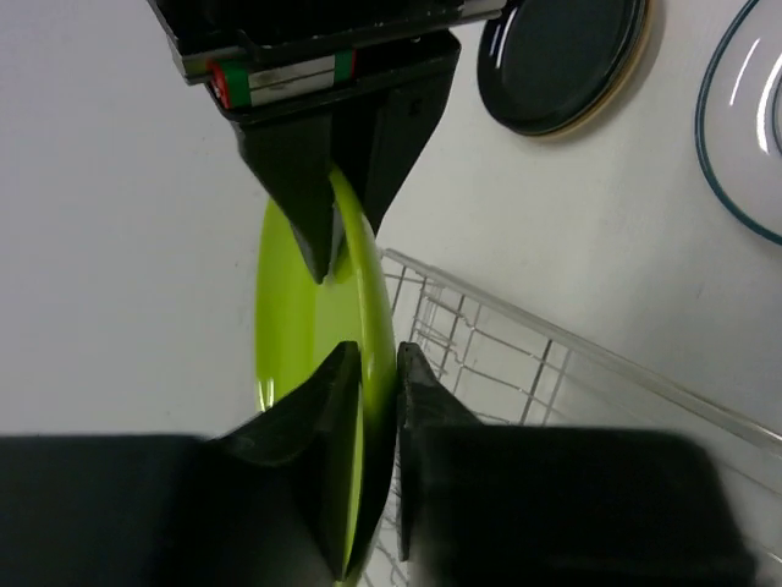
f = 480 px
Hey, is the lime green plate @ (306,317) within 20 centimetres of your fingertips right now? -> Yes
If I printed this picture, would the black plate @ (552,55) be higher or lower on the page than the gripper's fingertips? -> Higher
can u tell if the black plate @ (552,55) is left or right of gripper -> Right
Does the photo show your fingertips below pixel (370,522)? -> No
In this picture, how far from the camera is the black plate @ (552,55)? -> About 38.7 centimetres
